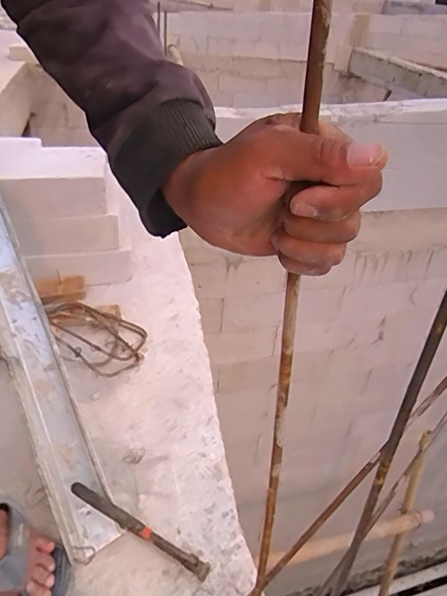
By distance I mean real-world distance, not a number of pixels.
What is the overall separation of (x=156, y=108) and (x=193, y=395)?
0.759 m

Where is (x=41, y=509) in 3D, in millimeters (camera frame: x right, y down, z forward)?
(-271, 311, 781)

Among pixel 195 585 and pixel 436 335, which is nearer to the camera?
pixel 436 335

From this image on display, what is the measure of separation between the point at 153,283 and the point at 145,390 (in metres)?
0.312

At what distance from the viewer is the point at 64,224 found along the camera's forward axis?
46.13 inches

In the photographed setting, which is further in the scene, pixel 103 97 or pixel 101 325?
pixel 101 325

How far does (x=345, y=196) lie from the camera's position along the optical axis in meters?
0.210

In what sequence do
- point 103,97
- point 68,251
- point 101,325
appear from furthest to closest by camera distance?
point 68,251, point 101,325, point 103,97

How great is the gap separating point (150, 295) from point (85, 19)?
2.985ft

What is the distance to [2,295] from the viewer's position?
0.889m

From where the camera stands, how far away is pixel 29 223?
114.6 cm

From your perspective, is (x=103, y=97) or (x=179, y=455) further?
(x=179, y=455)

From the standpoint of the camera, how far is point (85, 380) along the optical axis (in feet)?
3.239

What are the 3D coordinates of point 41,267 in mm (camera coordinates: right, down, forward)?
(-433, -81, 1147)

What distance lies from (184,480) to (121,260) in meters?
0.579

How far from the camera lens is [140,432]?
902 mm

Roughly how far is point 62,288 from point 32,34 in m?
0.896

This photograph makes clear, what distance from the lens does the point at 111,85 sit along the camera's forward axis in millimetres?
282

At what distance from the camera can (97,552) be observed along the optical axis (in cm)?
73.3

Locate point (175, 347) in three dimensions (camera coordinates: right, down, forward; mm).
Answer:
(-101, 103, 1047)

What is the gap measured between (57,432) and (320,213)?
70.4cm

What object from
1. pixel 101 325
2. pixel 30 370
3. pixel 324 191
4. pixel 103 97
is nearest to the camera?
pixel 324 191

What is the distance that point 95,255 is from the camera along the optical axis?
1.189 metres
